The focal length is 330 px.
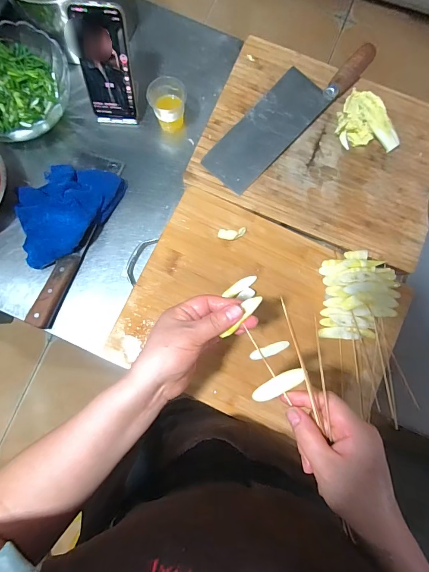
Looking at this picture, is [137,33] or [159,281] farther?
[137,33]

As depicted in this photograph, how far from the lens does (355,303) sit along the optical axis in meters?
0.469

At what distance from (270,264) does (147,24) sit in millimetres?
499

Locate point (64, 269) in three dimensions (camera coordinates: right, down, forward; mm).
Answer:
(-227, -25, 494)

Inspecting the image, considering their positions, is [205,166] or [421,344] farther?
[421,344]

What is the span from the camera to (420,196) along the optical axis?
1.747ft

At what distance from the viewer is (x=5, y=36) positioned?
529 millimetres

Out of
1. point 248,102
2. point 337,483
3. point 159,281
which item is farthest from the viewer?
point 248,102

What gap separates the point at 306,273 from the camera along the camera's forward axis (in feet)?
1.638

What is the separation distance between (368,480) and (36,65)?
73.0 centimetres

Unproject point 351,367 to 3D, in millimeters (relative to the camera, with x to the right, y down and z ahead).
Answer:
(201, 119, 477)

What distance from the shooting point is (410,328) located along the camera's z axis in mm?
1108

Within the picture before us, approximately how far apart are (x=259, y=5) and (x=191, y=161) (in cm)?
176.0

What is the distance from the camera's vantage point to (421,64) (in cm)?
176.7

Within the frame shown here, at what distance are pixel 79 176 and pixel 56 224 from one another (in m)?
0.087

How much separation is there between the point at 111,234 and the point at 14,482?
0.357 meters

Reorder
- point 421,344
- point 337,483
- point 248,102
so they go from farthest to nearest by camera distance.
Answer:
point 421,344 → point 248,102 → point 337,483

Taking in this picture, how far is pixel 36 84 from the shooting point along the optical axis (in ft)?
1.789

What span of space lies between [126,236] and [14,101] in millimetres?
286

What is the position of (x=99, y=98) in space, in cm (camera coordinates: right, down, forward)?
(-18.9, -30.7, 53.2)

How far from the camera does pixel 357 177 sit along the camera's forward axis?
0.537m

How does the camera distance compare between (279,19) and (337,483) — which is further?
(279,19)

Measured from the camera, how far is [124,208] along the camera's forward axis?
0.539m
